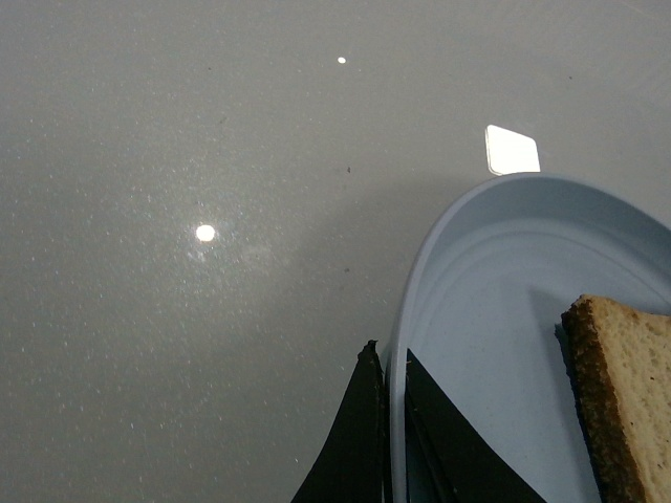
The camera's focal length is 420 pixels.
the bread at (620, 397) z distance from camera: 4.7 inches
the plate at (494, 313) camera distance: 5.4 inches
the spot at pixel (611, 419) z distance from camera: 4.7 inches
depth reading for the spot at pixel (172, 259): 4.9 inches
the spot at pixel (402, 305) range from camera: 3.8 inches
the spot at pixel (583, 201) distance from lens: 6.0 inches
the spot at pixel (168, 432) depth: 4.2 inches
